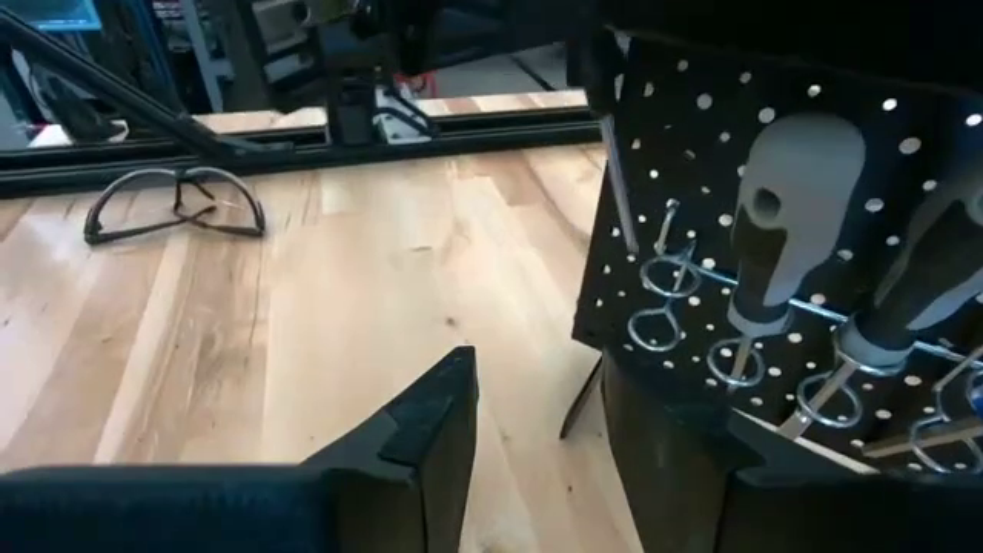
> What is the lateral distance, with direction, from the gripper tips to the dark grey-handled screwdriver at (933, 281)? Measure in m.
0.131 meters right
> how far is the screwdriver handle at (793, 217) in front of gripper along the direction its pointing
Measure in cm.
about 5.9 centimeters
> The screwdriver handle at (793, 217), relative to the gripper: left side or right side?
right
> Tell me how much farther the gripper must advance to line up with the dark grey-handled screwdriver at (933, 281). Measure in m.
about 0.051 meters
